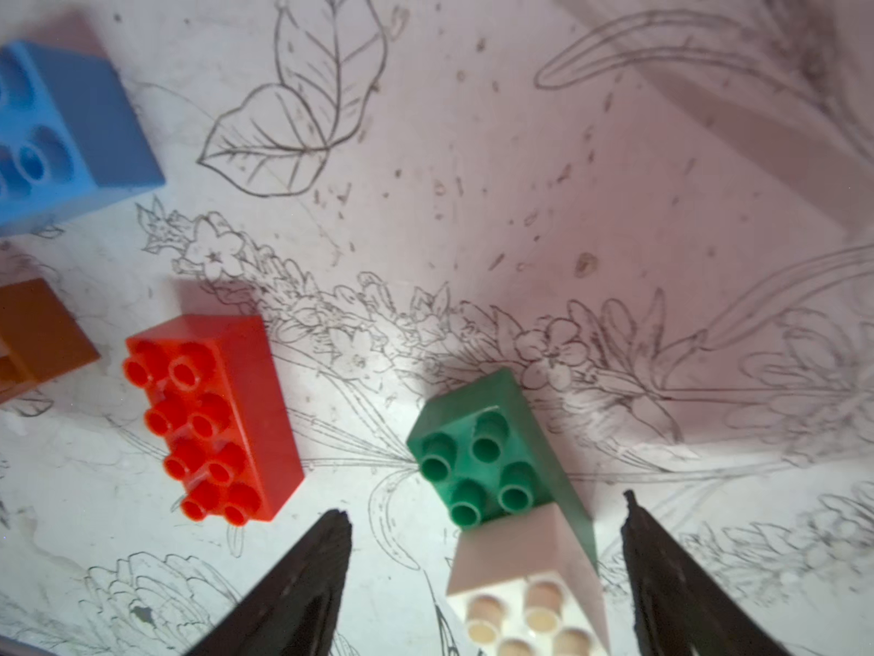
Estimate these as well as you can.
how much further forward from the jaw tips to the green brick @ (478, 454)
9mm.
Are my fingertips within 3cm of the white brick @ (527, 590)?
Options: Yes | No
Yes
